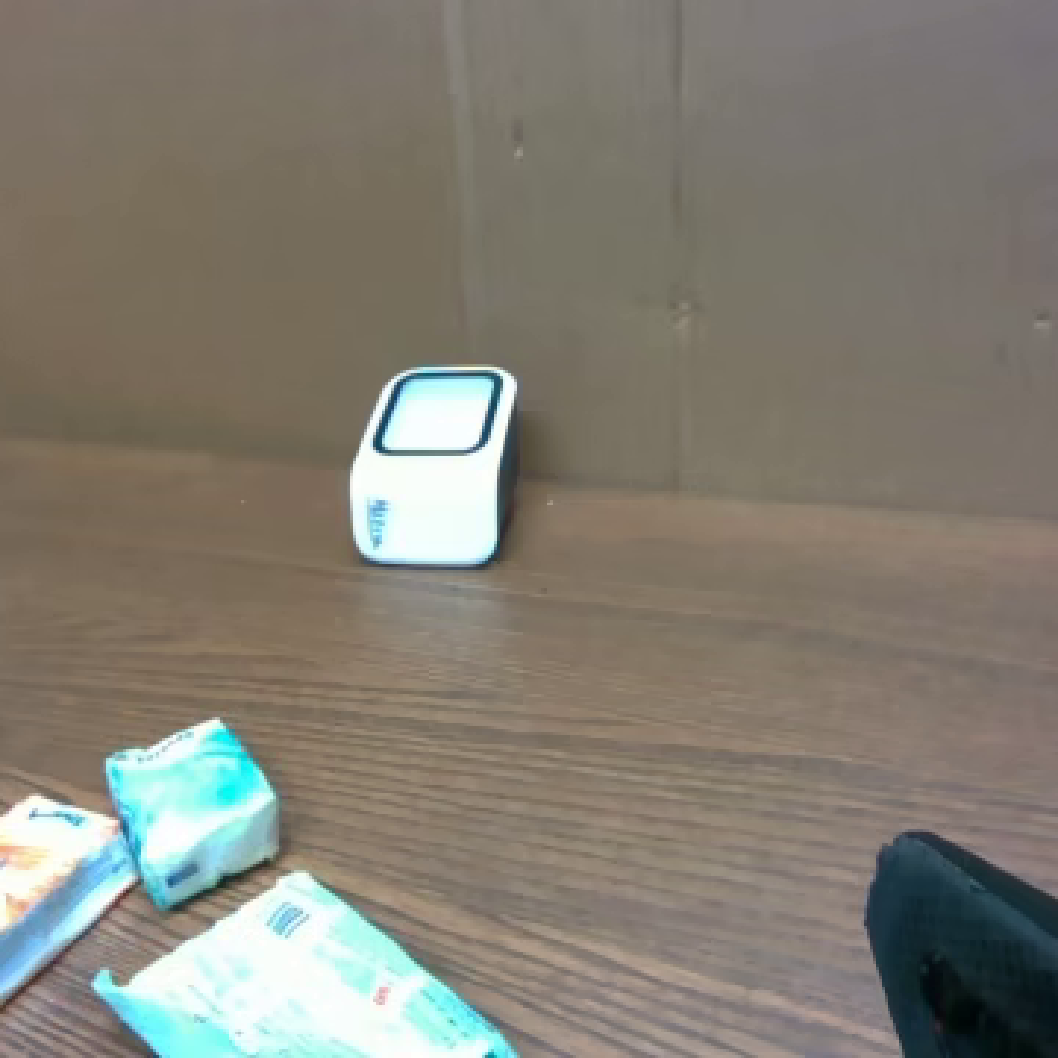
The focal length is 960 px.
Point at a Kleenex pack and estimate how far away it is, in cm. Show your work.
Position in the image: (198, 803)
Edges: (125, 837), (268, 784)
Size in pixels = sqrt((268 - 125)**2 + (837 - 784)**2) = 153 px
Real size ~ 5.4 cm
Depth = focal length * real size / size in pixels = 960 * 5.4 / 153 = 33.9 cm
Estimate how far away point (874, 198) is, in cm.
51.5
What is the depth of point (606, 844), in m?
0.350
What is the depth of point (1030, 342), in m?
0.509
